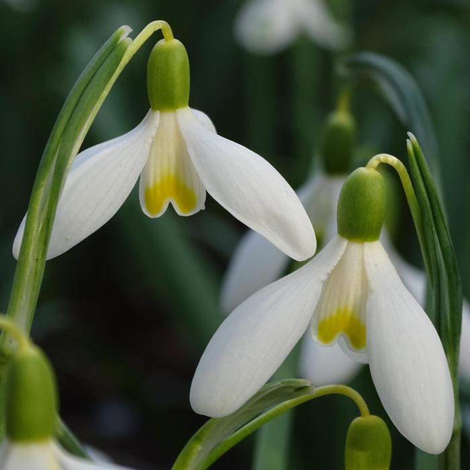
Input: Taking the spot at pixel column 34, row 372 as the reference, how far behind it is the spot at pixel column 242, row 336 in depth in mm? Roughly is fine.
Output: 25mm
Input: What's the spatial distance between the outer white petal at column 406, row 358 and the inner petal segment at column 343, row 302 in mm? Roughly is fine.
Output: 11mm
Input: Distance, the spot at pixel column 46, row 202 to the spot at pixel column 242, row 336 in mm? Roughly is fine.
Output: 25mm
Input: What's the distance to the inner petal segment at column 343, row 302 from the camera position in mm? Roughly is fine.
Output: 169mm
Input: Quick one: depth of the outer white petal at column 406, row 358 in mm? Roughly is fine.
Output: 162mm
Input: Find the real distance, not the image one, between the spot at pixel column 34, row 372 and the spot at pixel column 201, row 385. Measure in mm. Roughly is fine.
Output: 27mm
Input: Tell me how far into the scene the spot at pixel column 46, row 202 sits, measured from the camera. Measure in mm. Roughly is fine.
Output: 166mm
